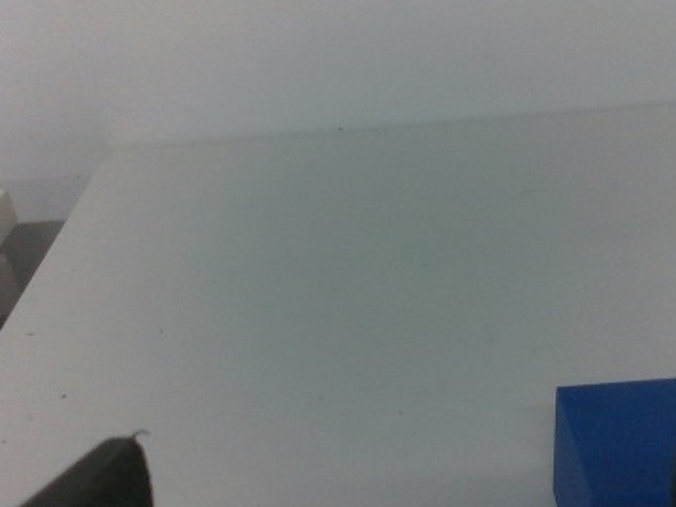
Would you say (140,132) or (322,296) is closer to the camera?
(322,296)

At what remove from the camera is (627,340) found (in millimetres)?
388

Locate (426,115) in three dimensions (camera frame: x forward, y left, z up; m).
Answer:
(0.623, -0.065, 0.101)

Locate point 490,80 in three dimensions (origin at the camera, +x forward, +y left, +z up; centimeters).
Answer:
(60.8, -10.9, 12.4)

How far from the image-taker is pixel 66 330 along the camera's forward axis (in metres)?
0.451

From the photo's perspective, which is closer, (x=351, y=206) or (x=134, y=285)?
(x=134, y=285)

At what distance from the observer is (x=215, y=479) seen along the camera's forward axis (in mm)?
347

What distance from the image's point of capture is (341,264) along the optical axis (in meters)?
0.473

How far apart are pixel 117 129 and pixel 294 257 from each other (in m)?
0.225

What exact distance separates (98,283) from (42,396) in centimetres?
9.5

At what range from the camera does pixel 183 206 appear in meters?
0.556

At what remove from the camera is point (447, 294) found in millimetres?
438

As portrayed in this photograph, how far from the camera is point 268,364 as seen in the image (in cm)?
40.7

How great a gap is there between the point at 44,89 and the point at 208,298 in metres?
0.258

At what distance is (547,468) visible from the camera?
32.8cm

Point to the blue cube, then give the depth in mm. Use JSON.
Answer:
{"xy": [639, 483], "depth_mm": 249}

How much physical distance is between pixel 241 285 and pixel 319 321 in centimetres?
5.9

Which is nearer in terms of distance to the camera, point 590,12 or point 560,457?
point 560,457
